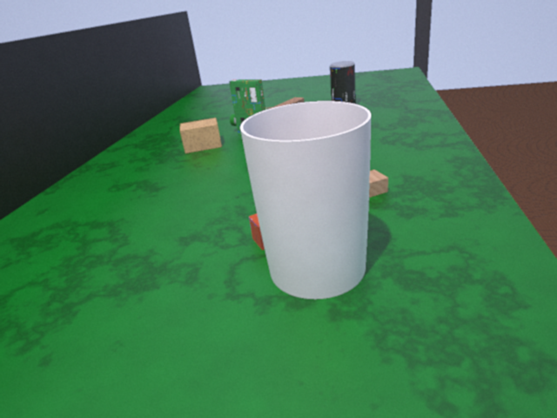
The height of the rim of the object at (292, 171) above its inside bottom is 0.184m.
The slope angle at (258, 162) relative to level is 89°.
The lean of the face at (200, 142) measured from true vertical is 0°.
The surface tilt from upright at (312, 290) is 3°.
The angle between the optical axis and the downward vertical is 61°.
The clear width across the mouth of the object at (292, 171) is 0.127m.
